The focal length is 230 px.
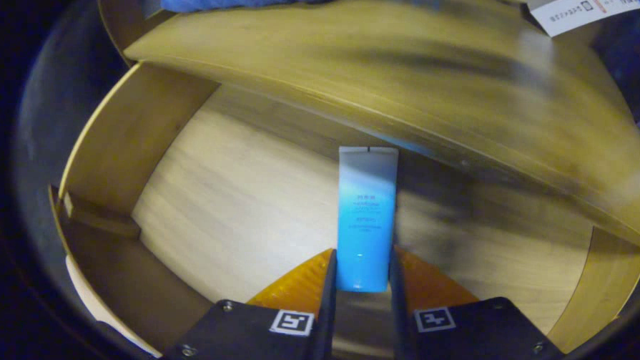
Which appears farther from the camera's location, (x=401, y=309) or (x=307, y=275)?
(x=307, y=275)

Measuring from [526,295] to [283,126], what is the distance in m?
0.287

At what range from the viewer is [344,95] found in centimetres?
7.2

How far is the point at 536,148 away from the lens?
2.20 inches

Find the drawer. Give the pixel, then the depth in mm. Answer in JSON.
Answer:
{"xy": [244, 197], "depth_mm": 191}

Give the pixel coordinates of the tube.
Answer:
[367,219]

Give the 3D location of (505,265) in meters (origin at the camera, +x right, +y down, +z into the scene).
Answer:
(0.144, 0.086, 0.134)

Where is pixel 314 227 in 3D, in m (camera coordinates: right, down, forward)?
(-0.005, 0.041, 0.174)

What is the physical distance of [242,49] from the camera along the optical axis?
90mm

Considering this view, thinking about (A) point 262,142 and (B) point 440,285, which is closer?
(B) point 440,285

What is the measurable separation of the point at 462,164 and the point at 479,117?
2.1 centimetres

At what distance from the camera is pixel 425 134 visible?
65mm

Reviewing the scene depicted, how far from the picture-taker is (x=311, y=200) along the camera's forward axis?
182 millimetres

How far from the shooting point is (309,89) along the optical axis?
75mm

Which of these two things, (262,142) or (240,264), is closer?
(240,264)

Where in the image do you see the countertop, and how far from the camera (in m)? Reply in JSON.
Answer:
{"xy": [416, 76], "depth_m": 0.073}

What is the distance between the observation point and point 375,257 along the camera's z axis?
13.1 cm

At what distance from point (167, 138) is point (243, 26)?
0.173 metres

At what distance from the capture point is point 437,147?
0.066m

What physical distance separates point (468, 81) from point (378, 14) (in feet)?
0.231

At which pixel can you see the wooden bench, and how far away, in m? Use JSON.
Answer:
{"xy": [359, 51], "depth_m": 0.081}
